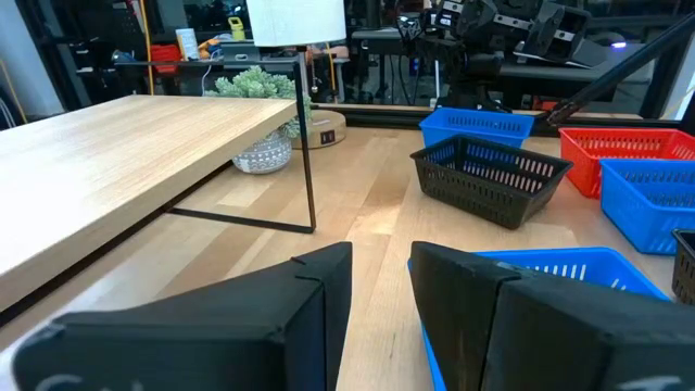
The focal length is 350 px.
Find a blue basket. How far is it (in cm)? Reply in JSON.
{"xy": [462, 120], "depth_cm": 65.2}
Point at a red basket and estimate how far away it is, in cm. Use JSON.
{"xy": [657, 147], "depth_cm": 54.5}
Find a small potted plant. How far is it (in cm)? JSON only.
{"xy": [264, 158], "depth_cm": 58.2}
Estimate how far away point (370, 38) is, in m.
1.341
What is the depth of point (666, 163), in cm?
43.5
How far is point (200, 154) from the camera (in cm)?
22.9
